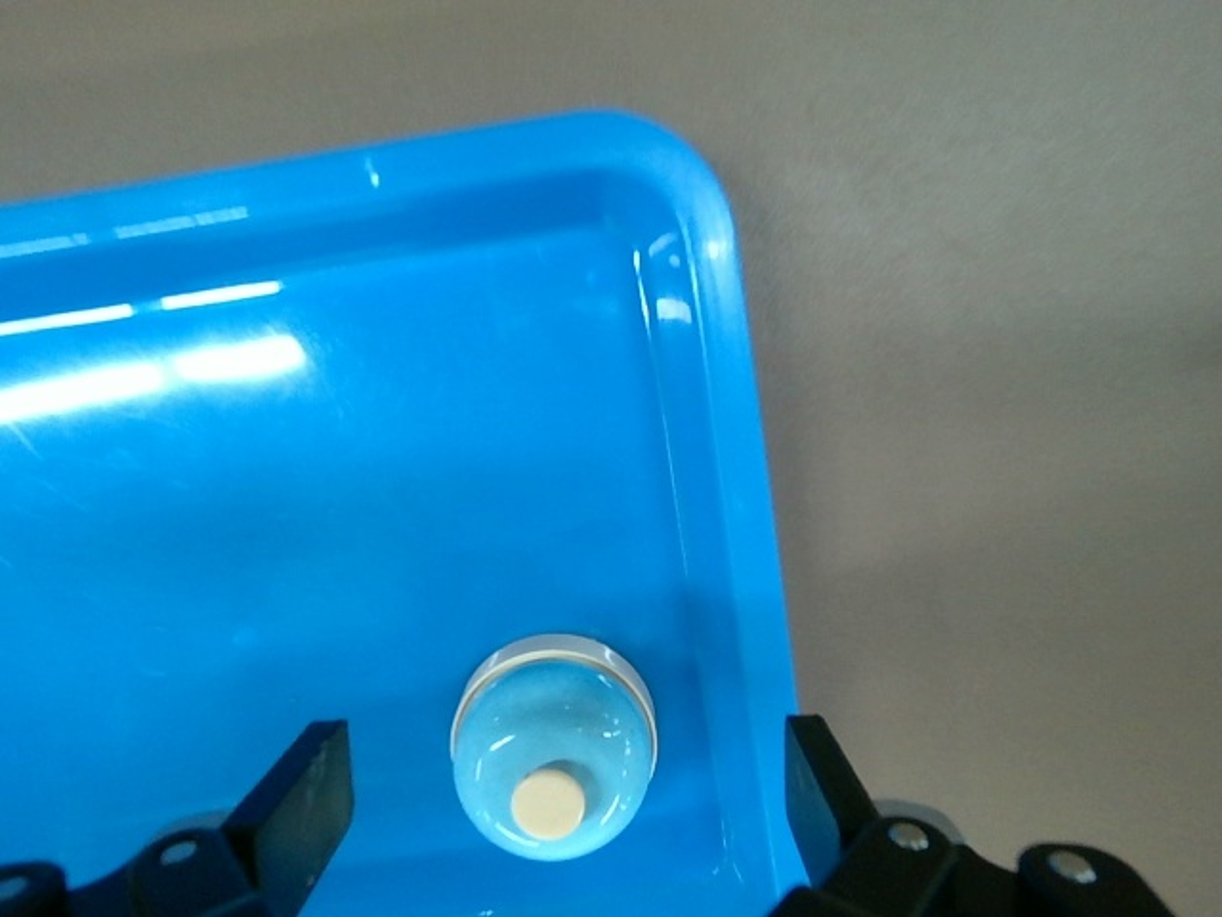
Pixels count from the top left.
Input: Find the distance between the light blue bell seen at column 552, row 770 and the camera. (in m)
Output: 0.201 meters
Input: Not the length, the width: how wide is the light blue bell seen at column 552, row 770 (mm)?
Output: 60 millimeters
